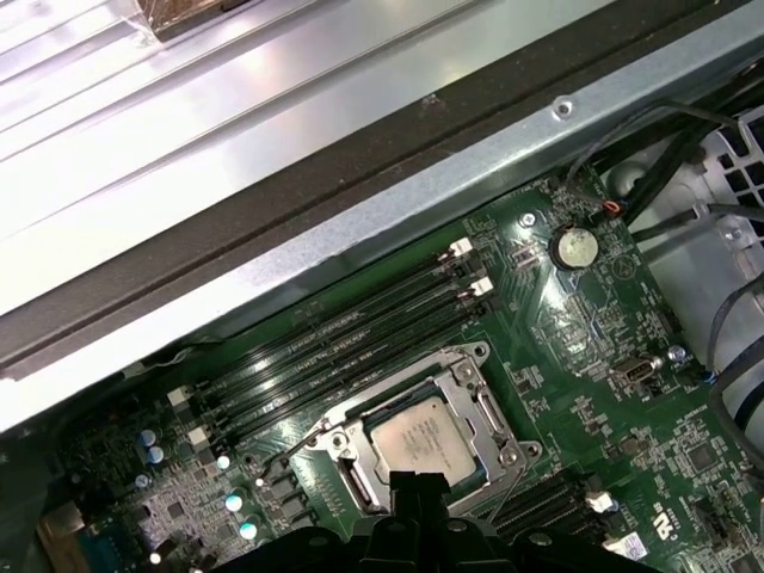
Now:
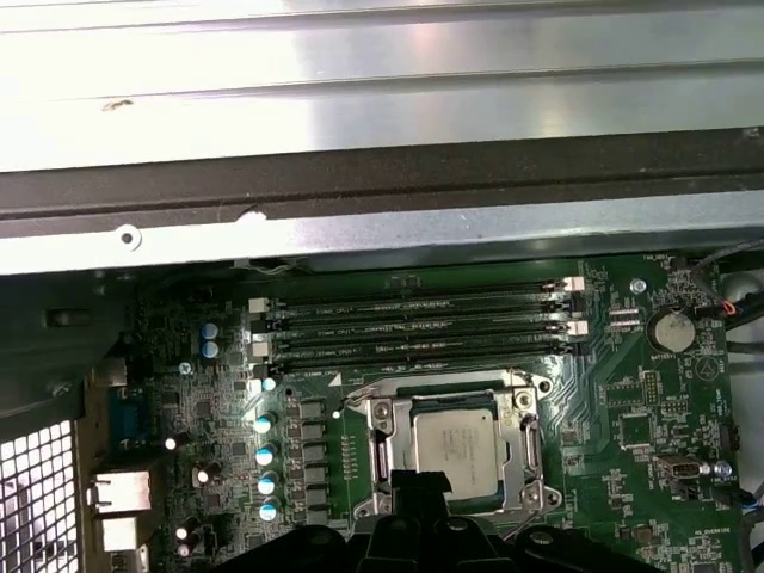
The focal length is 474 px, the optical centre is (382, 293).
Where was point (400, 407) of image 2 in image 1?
[353, 429]
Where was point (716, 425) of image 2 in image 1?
[654, 315]
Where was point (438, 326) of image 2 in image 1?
[358, 339]
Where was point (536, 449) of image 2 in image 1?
[496, 412]
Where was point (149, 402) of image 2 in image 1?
[123, 527]
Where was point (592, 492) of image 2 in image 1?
[567, 428]
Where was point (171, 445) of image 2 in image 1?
[156, 559]
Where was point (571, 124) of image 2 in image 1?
[408, 94]
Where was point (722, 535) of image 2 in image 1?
[702, 413]
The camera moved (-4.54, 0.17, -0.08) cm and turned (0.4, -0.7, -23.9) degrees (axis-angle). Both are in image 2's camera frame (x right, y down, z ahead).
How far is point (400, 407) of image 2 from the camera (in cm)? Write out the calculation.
Same point in image 1: (353, 429)
Lens distortion: small
Without the rotation = (353, 429) rotated by (-0.4, 0.7, 23.9) degrees = (305, 410)
Parallax in x = 305 - 400 = -95 px
Pixels from centre = 305 - 382 = -77 px
Depth = (focal length × move right - pixels from centre × move ahead) / parallax = (474 × (-4.54) - (-77) × (-0.08)) / (-95) = (-2151.96 - 6.16) / (-95) = -2158.12 / (-95) = 22.7 cm
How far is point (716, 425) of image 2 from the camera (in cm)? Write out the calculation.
Same point in image 1: (654, 315)
Lens distortion: small
Without the rotation = (654, 315) rotated by (-0.4, 0.7, 23.9) degrees = (629, 429)
Parallax in x = 629 - 716 = -87 px
Pixels from centre = 629 - 382 = 247 px
Depth = (focal length × move right - pixels from centre × move ahead) / parallax = (474 × (-4.54) - 247 × (-0.08)) / (-87) = (-2151.96 - (-19.76)) / (-87) = -2132.2 / (-87) = 24.5 cm
